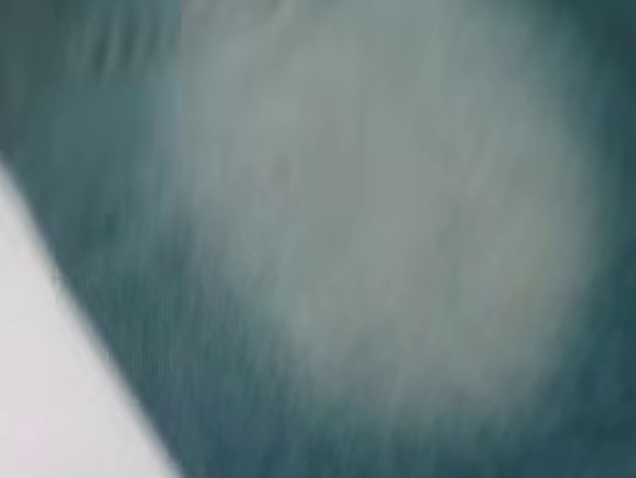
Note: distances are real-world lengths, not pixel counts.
[request] Next, the distance between the spot at pixel 228,324 and the spot at pixel 135,421. Tell me briefly.
[reply] ~1.3 inches
[request] The spot at pixel 522,354 or the spot at pixel 228,324, farther from camera? Tell me briefly.
[reply] The spot at pixel 228,324, by depth.
[request] Let me know the depth of the spot at pixel 135,421. Tell me briefly.
[reply] Depth: 11.5 inches.
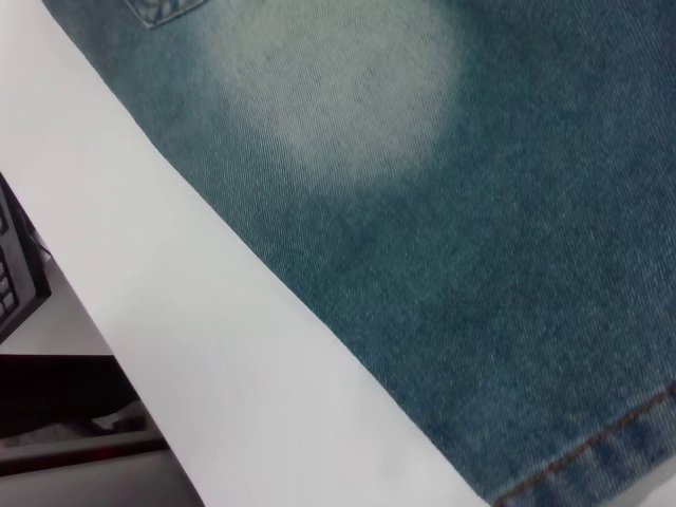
[request] Next, the distance between the spot at pixel 390,143 and the spot at pixel 502,110. Tell me briefly.
[reply] ~1.7 inches
[request] The spot at pixel 355,374 or the spot at pixel 267,85, farther from camera? Tell me briefly.
[reply] The spot at pixel 267,85, by depth.
[request] Let me know the depth of the spot at pixel 515,92. Tell me briefly.
[reply] Depth: 8.4 inches.
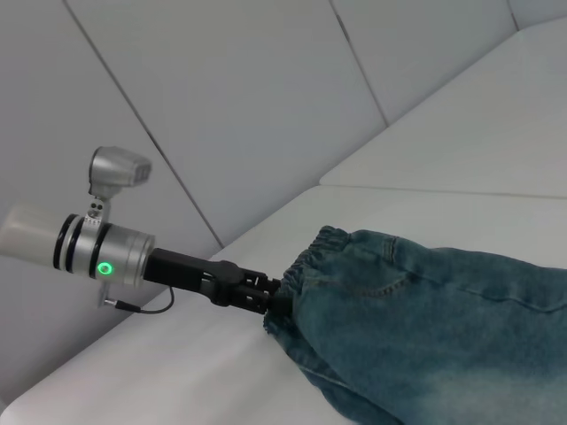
[request] Next, the distance between the spot at pixel 336,127 and the spot at pixel 151,406. Tell me briefly.
[reply] ~22.3 inches
[request] The spot at pixel 306,385 or the spot at pixel 336,127, farther from camera? Tell me briefly.
[reply] The spot at pixel 336,127, by depth.
[request] Let me know the depth of the spot at pixel 151,406. Tell me briefly.
[reply] Depth: 21.7 inches.
